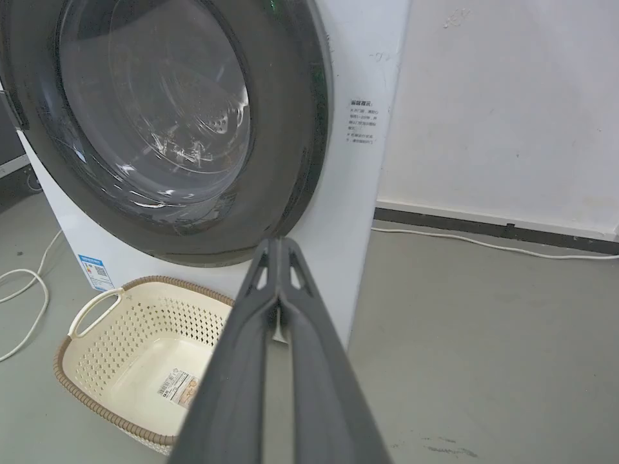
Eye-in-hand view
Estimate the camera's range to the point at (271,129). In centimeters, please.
approx. 34.3 centimeters

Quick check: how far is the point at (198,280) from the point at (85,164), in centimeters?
approx. 27.6 centimeters

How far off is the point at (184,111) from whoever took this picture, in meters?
approx. 0.426 meters

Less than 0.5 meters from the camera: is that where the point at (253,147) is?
yes

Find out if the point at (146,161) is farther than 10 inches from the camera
yes

